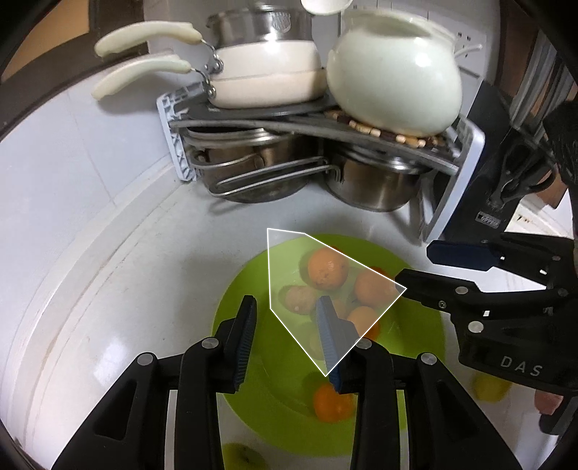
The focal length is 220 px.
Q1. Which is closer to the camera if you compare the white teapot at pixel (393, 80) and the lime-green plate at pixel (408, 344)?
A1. the white teapot

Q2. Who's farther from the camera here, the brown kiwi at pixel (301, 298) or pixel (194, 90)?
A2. pixel (194, 90)

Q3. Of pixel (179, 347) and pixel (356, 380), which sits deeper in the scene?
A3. pixel (179, 347)

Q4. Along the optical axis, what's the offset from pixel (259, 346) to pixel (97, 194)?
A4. 3.9 centimetres

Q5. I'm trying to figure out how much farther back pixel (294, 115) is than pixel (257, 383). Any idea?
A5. 6.4 centimetres

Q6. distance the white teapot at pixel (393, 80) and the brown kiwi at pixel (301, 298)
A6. 21.5 centimetres

